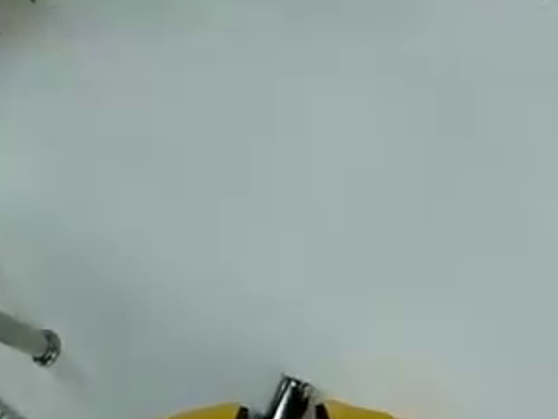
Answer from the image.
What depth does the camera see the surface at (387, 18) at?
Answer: Approximately 23.1cm
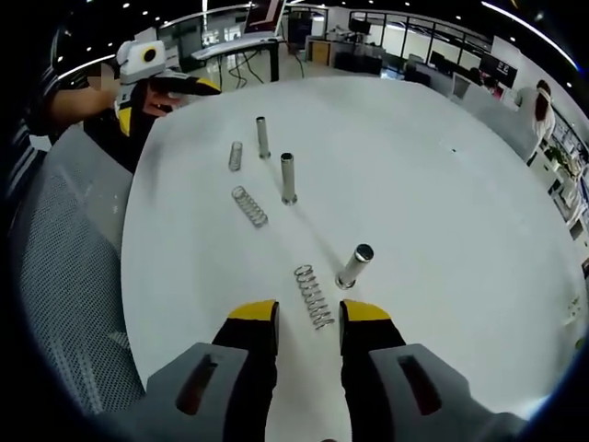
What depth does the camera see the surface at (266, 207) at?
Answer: Approximately 19.9cm
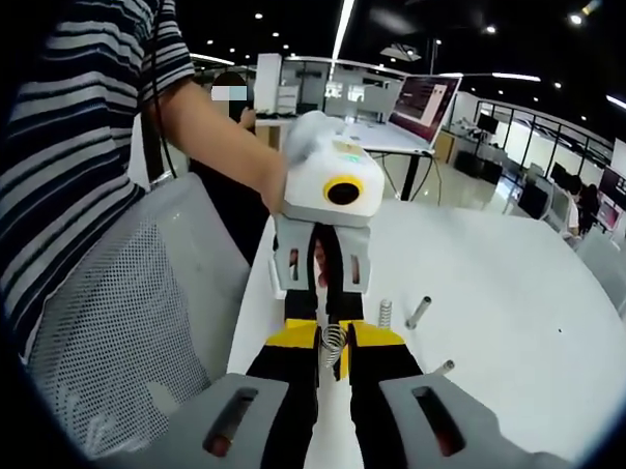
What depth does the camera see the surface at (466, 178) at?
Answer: Approximately 363.0cm
